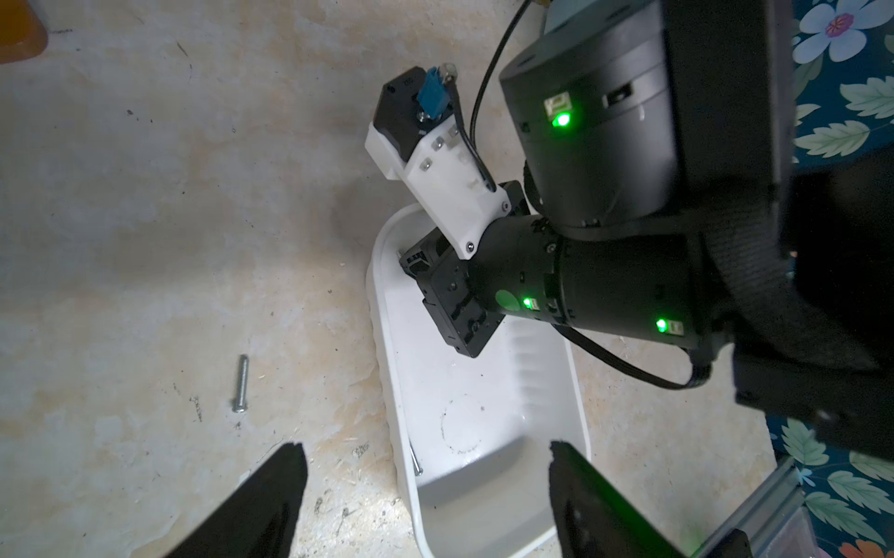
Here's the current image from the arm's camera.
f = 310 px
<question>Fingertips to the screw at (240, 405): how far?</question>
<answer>7.1 inches</answer>
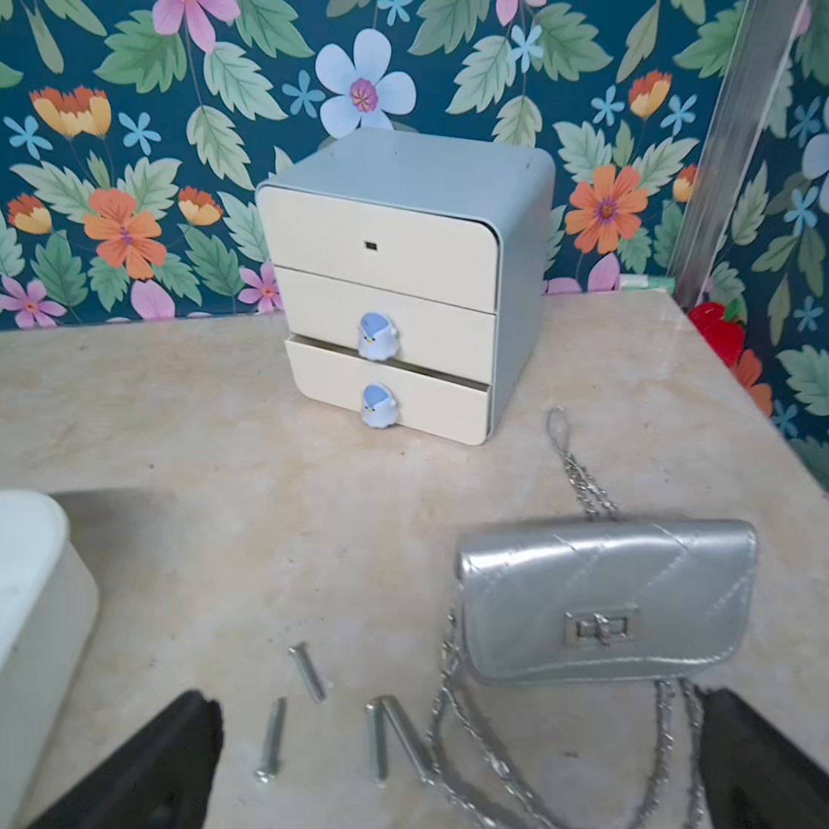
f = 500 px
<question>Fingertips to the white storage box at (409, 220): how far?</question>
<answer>10.3 inches</answer>
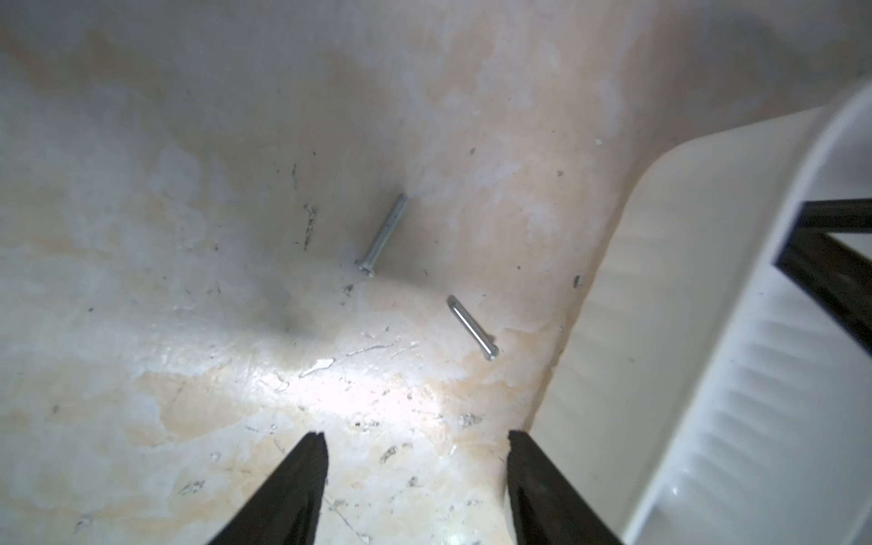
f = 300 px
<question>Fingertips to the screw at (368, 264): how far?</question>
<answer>2.6 inches</answer>
